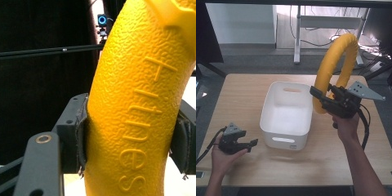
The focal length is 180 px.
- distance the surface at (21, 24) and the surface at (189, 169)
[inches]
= 49.0
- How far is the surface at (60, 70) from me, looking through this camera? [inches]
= 51.5
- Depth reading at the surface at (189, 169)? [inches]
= 2.9
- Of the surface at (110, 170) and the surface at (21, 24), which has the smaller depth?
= surface at (110, 170)
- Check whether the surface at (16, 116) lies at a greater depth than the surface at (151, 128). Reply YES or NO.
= YES
